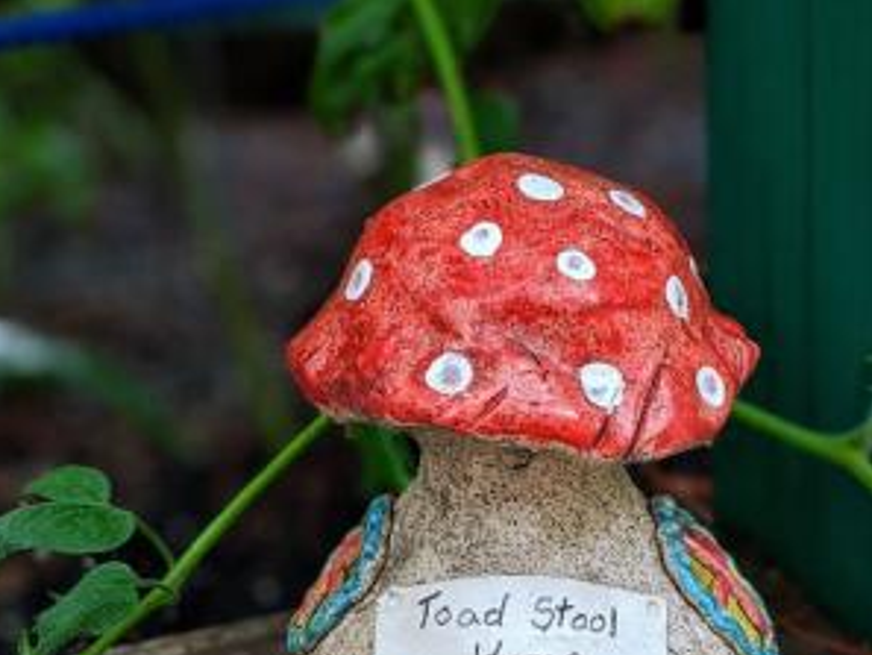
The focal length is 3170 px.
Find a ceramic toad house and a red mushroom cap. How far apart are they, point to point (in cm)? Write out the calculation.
Ceramic toad house: pixel (527, 521), depth ≈ 89.1 cm
Red mushroom cap: pixel (524, 315), depth ≈ 83.8 cm
Difference in the image plane ≈ 5.4 cm
Depth difference = 89.1 - 83.8 = 5.3 cm
Total distance = √(difference in the image plane² + depth difference²) = √(5.4² + 5.3²) = 7.6 cm
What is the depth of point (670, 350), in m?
0.853
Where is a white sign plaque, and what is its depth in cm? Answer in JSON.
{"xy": [518, 650], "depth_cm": 86.7}
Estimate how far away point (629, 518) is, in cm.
90.0
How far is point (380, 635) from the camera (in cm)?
88.3
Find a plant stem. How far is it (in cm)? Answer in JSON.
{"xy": [148, 603], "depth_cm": 90.8}
